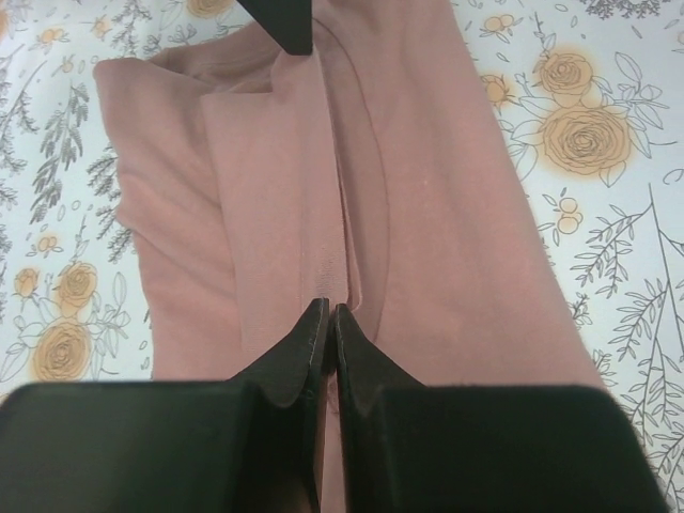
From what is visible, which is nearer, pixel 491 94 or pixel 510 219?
pixel 510 219

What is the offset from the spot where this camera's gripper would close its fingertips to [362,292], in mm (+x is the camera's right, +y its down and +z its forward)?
(15, -3, 47)

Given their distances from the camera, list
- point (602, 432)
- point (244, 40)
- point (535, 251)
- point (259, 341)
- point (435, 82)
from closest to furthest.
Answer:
point (602, 432) → point (535, 251) → point (259, 341) → point (435, 82) → point (244, 40)

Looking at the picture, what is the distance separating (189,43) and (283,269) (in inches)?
7.60

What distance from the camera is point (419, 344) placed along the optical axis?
0.189 m

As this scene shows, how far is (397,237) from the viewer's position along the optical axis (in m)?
0.205

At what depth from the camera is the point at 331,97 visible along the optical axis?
229 millimetres

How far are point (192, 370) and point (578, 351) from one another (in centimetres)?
17.6

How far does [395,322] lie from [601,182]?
0.409ft

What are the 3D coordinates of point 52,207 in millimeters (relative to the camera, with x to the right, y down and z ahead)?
(-186, -35, 275)

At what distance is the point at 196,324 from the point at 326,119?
0.125 meters

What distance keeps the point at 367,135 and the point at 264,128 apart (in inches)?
2.20

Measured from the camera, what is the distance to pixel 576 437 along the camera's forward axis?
0.031m

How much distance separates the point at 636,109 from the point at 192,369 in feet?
0.861

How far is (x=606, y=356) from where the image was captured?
0.185 meters

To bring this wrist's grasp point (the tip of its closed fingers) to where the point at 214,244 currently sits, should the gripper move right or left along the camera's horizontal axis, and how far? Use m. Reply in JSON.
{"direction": "left", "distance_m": 0.061}

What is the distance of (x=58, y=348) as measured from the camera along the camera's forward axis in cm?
24.5

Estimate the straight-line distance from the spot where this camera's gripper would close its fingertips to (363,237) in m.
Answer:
0.065

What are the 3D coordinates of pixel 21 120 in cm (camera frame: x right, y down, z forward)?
(-22.9, -10.3, 30.5)

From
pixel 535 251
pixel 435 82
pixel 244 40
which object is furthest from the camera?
pixel 244 40

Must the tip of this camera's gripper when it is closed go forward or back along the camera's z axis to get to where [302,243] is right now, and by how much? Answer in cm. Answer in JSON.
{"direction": "forward", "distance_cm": 5.6}

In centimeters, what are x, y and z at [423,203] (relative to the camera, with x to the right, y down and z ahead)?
(4.4, -2.8, 20.5)

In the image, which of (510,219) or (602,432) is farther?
(510,219)

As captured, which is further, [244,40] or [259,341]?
[244,40]

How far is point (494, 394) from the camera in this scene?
0.110 feet

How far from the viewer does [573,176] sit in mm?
210

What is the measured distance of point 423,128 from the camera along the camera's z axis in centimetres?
21.8
